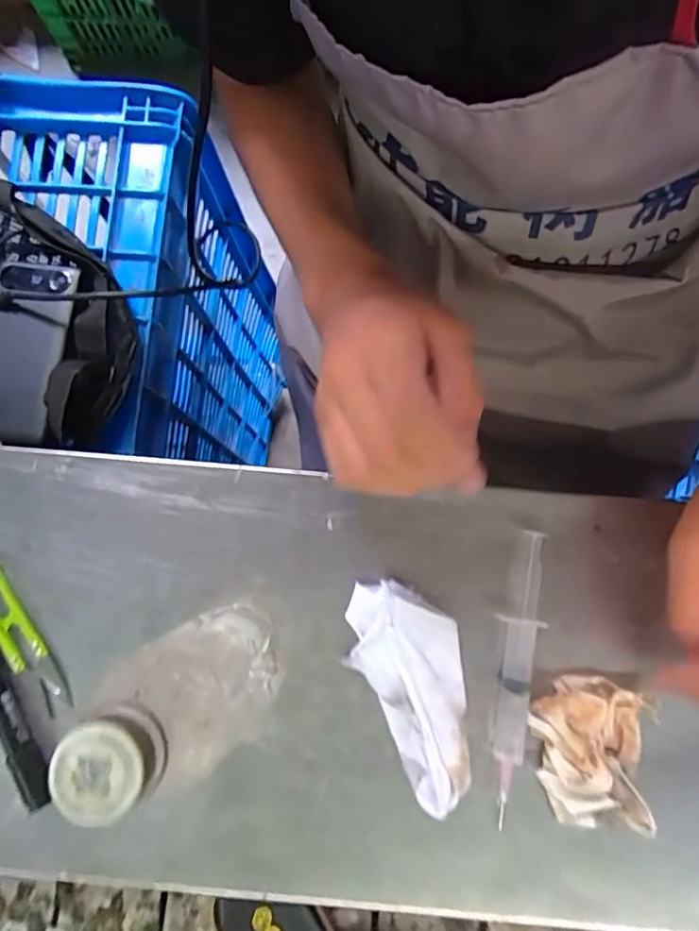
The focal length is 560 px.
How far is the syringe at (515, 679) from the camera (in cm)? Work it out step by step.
Edges: (519, 530), (503, 824)
Actual size ~ 17.4 cm
Apparent size = sqrt((519 - 503)**2 + (824 - 530)**2) = 294 px
Distance = focal length * actual size / apparent size = 560 * 17.4 / 294 = 33.1 cm
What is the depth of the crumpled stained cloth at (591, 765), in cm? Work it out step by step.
Edges: (591, 674), (591, 828)
Actual size ~ 8.6 cm
Apparent size = 828 - 674 = 154 px
Distance = focal length * actual size / apparent size = 560 * 8.6 / 154 = 31.3 cm
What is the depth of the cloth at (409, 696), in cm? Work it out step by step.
Edges: (399, 583), (428, 815)
Actual size ~ 13.7 cm
Apparent size = sqrt((428 - 399)**2 + (815 - 583)**2) = 234 px
Distance = focal length * actual size / apparent size = 560 * 13.7 / 234 = 32.8 cm
